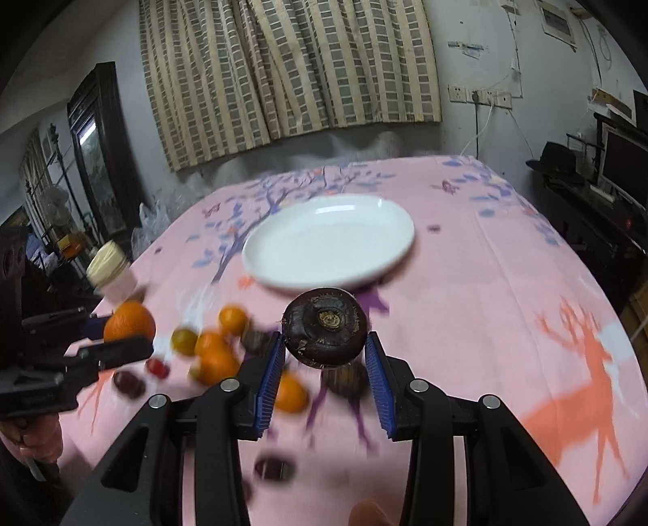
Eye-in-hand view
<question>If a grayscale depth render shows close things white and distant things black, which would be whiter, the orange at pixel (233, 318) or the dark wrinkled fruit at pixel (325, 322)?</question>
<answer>The dark wrinkled fruit.</answer>
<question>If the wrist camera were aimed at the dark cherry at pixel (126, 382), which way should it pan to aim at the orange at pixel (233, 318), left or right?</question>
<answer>Right.</answer>
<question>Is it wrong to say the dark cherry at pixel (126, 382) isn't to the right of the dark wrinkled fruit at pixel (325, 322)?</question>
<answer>No.</answer>
